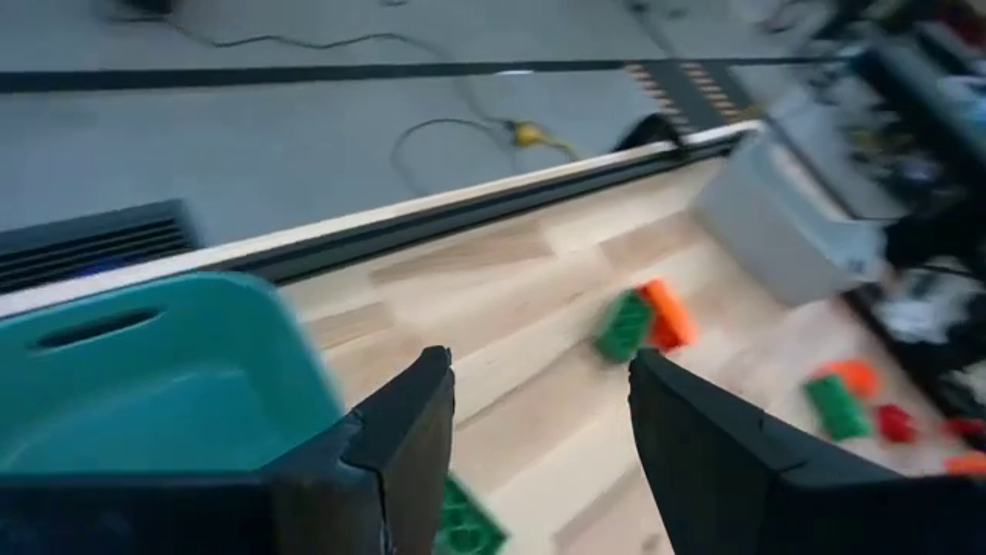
Prompt: If the wrist camera were remounted upside down, on which side of the orange block at (672, 332) would the gripper show up in its photos, right or left?
Response: Right

Prompt: If the camera pans right, will the orange block at (672, 332) drift toward the middle of the frame?
Response: Yes

